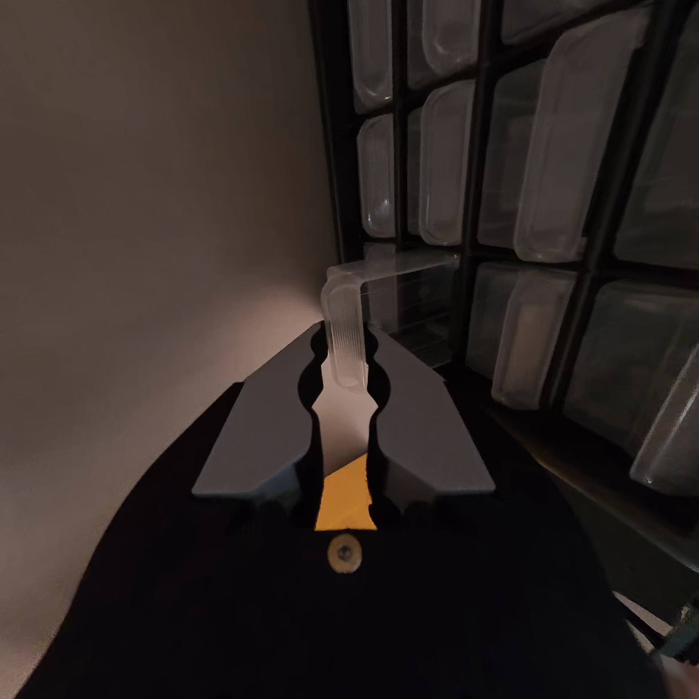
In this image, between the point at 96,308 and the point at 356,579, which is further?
the point at 96,308

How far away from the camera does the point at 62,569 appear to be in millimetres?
202

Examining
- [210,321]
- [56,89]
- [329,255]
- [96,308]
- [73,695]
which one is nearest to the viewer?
[73,695]

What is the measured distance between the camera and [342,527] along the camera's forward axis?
0.815ft

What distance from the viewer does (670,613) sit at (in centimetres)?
69.6

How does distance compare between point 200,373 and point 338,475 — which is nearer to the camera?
point 200,373

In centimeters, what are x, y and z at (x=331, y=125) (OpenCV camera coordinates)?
(-1.0, -12.7, 16.6)

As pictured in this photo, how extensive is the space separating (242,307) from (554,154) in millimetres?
173

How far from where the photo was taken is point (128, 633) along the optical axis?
0.042 m

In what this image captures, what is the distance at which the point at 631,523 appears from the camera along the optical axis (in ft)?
0.291

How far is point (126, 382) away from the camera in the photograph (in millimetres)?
178

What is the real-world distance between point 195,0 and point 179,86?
3.5cm

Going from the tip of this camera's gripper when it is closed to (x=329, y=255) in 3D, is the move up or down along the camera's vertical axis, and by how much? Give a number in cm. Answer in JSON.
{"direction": "up", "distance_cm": 5.5}

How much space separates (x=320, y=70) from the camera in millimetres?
156

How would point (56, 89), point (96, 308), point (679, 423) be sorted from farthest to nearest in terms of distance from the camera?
point (96, 308) → point (56, 89) → point (679, 423)

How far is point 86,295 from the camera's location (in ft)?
0.503

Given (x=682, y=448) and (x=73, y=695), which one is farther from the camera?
(x=682, y=448)

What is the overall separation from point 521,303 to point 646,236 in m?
0.037

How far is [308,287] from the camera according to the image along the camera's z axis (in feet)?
0.699

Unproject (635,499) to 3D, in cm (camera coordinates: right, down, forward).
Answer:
(8.5, 4.4, 8.7)

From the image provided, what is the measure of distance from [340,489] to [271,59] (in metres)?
0.316

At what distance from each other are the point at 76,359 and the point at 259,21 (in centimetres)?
20.0

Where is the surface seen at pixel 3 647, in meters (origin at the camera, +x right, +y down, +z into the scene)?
(-0.239, 0.205, 0.202)

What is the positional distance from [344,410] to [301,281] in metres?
0.132

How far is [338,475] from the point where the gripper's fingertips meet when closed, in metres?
0.201

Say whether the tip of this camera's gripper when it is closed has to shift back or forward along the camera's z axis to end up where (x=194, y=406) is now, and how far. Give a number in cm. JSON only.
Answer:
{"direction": "forward", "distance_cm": 5.2}

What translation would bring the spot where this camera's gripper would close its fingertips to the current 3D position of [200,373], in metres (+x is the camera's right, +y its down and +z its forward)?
(-0.100, 0.029, 0.045)
